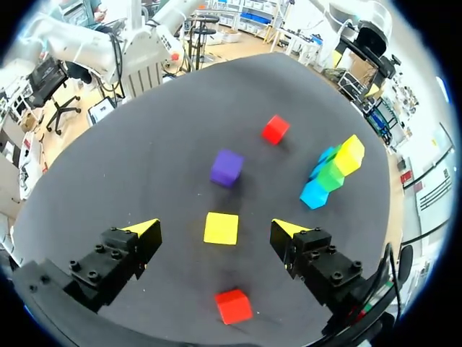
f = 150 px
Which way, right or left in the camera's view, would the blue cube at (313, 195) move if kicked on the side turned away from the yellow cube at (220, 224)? Left
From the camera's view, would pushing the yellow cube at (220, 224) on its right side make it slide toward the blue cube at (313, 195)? No
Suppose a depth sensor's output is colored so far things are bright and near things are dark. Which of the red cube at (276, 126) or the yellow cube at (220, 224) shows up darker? The yellow cube
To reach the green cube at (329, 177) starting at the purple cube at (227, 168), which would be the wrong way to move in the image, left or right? Left
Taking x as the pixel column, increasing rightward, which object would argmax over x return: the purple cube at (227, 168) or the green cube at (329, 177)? The green cube
